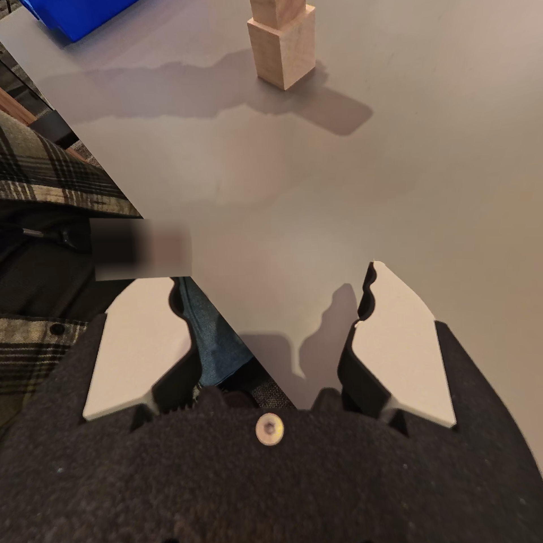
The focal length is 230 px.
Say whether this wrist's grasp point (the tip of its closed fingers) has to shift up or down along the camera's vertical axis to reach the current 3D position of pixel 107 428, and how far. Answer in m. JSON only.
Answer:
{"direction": "down", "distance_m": 0.045}

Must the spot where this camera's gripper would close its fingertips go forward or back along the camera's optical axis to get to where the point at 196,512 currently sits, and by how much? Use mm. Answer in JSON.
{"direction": "back", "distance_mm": 105}

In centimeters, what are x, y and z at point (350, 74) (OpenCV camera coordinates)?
(9.0, -22.4, 25.9)

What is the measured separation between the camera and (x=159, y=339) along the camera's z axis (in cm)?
7.3

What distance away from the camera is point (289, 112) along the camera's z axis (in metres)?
0.255

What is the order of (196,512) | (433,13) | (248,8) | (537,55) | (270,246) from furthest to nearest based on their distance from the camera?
(248,8), (433,13), (537,55), (270,246), (196,512)

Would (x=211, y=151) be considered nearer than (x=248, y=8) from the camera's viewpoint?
Yes

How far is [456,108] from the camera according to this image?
219mm

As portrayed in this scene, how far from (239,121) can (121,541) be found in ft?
1.032

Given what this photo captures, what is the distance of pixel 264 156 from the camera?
0.788ft

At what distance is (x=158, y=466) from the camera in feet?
0.143

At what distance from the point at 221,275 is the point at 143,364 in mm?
138

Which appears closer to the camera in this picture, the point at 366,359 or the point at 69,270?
the point at 366,359

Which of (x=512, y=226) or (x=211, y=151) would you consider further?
(x=211, y=151)

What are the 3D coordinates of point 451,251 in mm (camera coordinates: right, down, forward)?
(139, -16, 175)

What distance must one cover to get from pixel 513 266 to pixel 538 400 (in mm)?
87

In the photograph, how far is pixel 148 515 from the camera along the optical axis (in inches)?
1.49

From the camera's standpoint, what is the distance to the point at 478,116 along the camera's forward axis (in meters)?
0.212

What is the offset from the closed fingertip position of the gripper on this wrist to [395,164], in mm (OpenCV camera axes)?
(114, -89, 66)

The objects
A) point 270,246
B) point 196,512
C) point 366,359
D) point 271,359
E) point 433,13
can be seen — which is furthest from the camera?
point 433,13

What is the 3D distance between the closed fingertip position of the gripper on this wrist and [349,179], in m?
0.127

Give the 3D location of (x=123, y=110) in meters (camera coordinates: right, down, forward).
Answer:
(-0.200, -0.218, 0.309)

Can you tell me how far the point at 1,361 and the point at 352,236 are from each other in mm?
306

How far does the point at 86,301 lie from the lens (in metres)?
0.251

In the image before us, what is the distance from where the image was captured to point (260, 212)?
0.217 metres

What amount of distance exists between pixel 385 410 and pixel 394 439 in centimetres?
1.4

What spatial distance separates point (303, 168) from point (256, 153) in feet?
0.182
